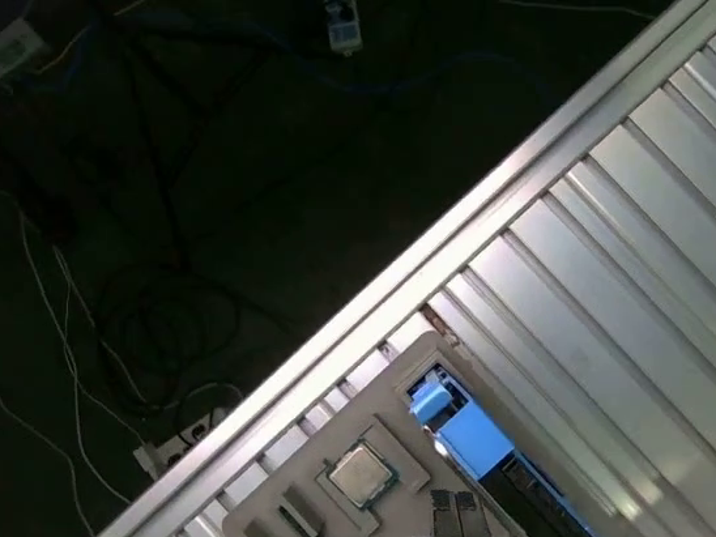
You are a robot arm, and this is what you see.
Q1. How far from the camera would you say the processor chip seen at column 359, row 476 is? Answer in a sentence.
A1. The estimated depth of the processor chip seen at column 359, row 476 from the camera is 34.8 cm.

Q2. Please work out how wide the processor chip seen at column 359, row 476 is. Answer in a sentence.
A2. A gripper closing on the processor chip seen at column 359, row 476 needs an opening of about 3.5 cm.

